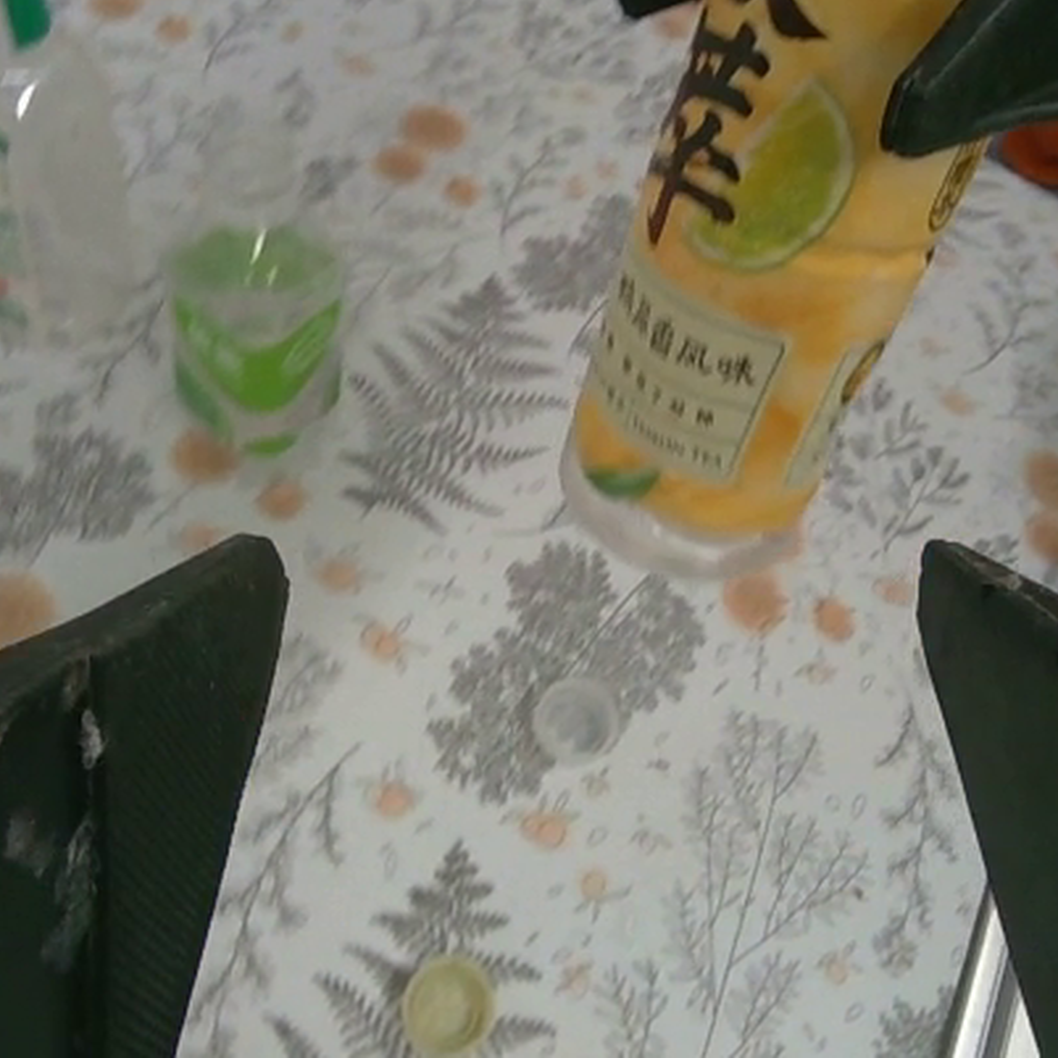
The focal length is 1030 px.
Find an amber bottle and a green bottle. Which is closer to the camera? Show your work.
Amber bottle: pixel (769, 293), depth ≈ 19.8 cm
Green bottle: pixel (253, 338), depth ≈ 37.0 cm
Compare the depths: 19.8 < 37.0
Closer: amber bottle
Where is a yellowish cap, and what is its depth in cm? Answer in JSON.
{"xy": [451, 1004], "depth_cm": 34.6}
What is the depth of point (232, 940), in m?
0.342
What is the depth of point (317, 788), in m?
0.376
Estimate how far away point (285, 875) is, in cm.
35.7
